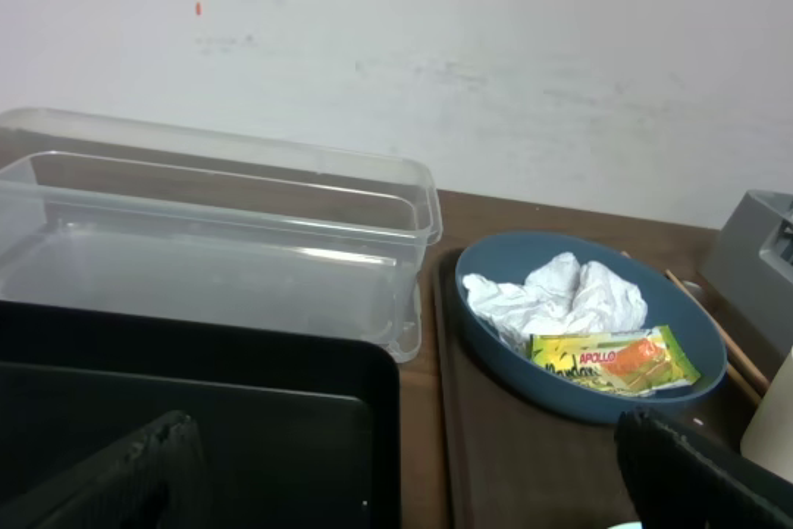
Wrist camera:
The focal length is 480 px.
1. how far left-right is the black tray at <58, 376> relative to the hand
Answer in a sentence.
The TCP must translate sideways to align with the black tray at <58, 376>, by 209 millimeters to the left.
2. How far in front of the end effector tip, along its axis, is the black tray at <58, 376>? Answer in a sentence.
Only counting the approach direction, the black tray at <58, 376> is forward of the fingertip plane by 154 millimeters.
3. whats the distance to the bowl at <508, 254> from the gripper fingers
Reply in plain English.
Straight-line range from the fingertips to the bowl at <508, 254>: 356 millimeters.
